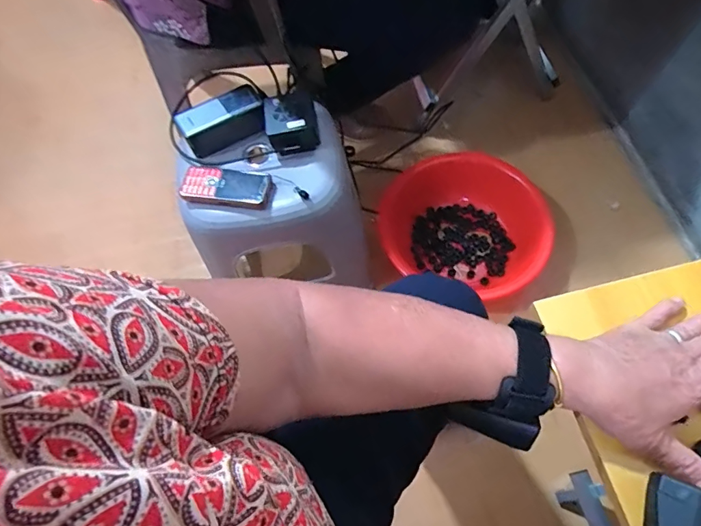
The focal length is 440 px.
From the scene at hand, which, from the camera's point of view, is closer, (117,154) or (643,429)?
(643,429)

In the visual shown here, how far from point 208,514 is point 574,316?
0.971 ft

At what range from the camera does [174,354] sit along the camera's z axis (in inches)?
7.29

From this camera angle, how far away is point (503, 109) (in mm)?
1278

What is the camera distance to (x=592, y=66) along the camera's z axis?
3.840ft

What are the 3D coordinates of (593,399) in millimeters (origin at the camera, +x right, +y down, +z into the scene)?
(156, 87, 264)

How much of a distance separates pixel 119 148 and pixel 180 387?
111.1 centimetres

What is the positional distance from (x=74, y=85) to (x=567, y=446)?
1.255 metres

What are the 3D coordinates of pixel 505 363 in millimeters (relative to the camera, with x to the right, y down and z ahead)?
(99, 64, 268)

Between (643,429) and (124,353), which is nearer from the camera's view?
(124,353)

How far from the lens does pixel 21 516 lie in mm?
116

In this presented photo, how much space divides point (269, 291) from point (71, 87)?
108.7cm

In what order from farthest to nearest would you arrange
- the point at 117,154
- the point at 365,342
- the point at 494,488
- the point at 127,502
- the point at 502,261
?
the point at 117,154 > the point at 502,261 > the point at 494,488 > the point at 365,342 > the point at 127,502

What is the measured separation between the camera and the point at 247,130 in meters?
0.707

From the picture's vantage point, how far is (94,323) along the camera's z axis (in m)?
0.164

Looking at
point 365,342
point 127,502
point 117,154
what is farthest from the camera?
point 117,154

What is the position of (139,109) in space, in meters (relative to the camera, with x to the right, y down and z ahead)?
(-0.511, -0.375, 1.143)

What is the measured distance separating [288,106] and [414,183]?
12.65 inches

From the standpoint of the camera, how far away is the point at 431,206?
92.9 centimetres

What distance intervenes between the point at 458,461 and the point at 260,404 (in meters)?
0.541

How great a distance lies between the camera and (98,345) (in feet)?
0.518

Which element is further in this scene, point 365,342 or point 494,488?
point 494,488

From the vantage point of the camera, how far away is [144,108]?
1.148m
